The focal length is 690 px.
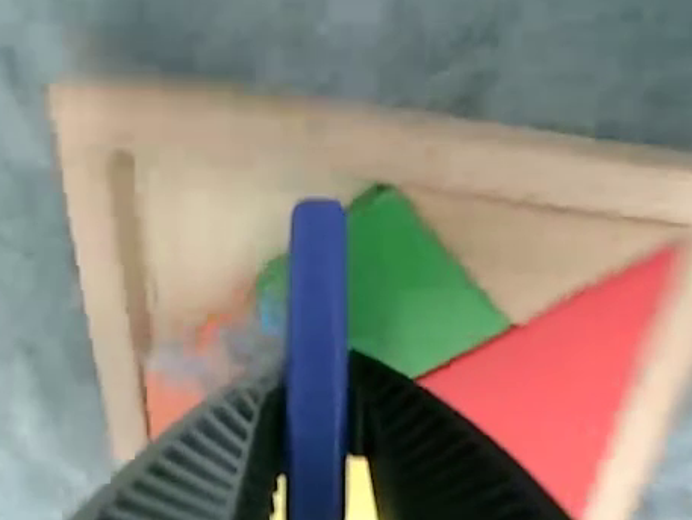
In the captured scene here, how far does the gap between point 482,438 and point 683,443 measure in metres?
0.067

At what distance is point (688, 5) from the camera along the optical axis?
0.305ft

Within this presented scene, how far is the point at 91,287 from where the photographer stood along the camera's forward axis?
0.125 metres

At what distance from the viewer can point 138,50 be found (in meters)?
0.110

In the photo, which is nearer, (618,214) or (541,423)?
(618,214)

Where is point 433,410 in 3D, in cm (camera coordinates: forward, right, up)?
(10.4, 1.3, -2.3)

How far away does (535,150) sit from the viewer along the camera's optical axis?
0.104 m

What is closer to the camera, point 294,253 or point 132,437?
point 294,253

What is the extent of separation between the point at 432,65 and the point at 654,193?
3.9cm

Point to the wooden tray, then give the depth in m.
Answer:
[392, 150], 0.108 m

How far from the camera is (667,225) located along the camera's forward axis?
0.359 feet

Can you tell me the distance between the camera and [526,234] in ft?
0.377

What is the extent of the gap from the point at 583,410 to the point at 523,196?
5.0cm

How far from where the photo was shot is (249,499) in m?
0.091

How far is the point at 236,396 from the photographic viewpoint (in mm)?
107

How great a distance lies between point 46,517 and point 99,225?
104mm

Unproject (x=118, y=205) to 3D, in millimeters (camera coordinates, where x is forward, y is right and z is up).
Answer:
(117, -38, 9)

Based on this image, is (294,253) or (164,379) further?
(164,379)
